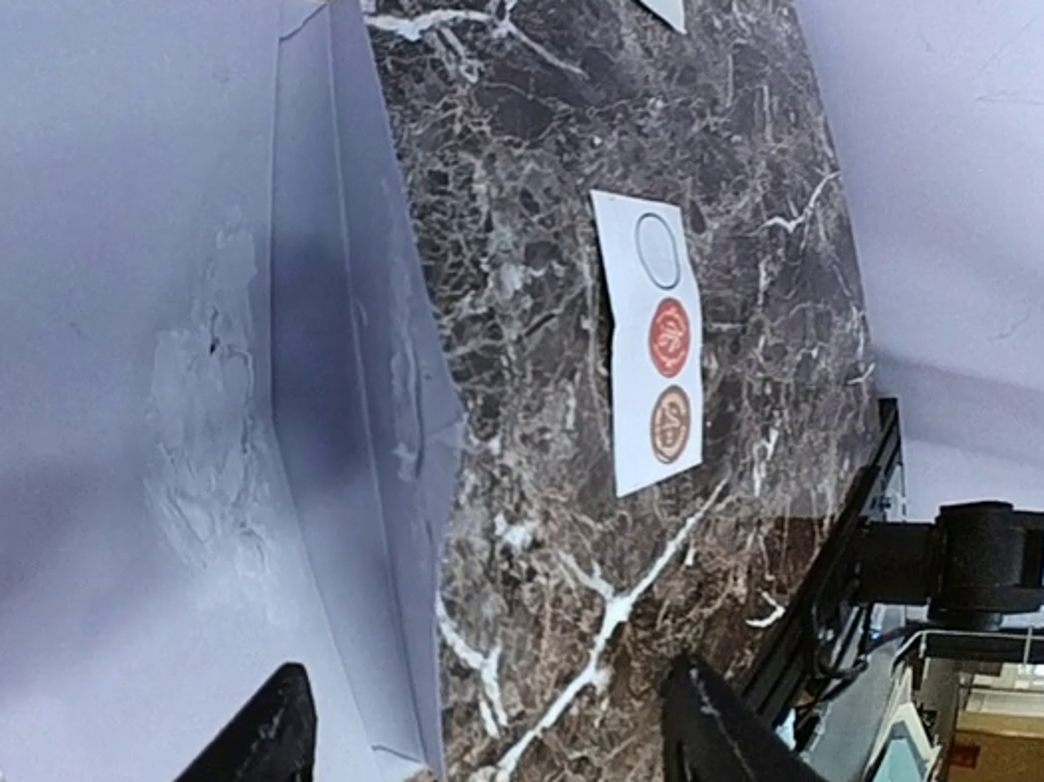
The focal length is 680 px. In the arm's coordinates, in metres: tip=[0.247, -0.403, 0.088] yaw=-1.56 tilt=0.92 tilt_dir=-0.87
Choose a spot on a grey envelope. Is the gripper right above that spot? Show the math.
Grey envelope: at (181, 406)
Where the gripper would land: (259, 593)
Error right in the picture ≈ -0.018 m
Error up in the picture ≈ 0.044 m
Picture right, in the arm's axes = (cos(yaw), sin(yaw)) = (cos(-1.56), sin(-1.56)) = (0.011, -1.000)
Picture up, in the arm's axes = (-sin(yaw), cos(yaw)) = (1.000, 0.011)
Move = error right × picture right + error up × picture up = -0.018 × (0.011, -1.000) + 0.044 × (1.000, 0.011) = (0.044, 0.018) m
New position = tip + move = (0.247, -0.403) + (0.044, 0.018) = (0.291, -0.385) m
Length of the move = √(0.044² + 0.018²) = 0.048 m
Lined up (within 0.02 m)? 0.048 ≥ 0.02, so no
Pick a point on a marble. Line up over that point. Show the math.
Marble: at (539, 90)
Where the gripper would land: (259, 593)
Error right in the picture ≈ 0.102 m
Error up in the picture ≈ 0.154 m
Picture right, in the arm's axes = (cos(yaw), sin(yaw)) = (cos(-1.56), sin(-1.56)) = (0.011, -1.000)
Picture up, in the arm's axes = (-sin(yaw), cos(yaw)) = (1.000, 0.011)
Move = error right × picture right + error up × picture up = 0.102 × (0.011, -1.000) + 0.154 × (1.000, 0.011) = (0.155, -0.100) m
New position = tip + move = (0.247, -0.403) + (0.155, -0.100) = (0.402, -0.503) m
Length of the move = √(0.155² + (-0.100)²) = 0.184 m
Already lined up (within 0.02 m)? 0.184 ≥ 0.02, so no
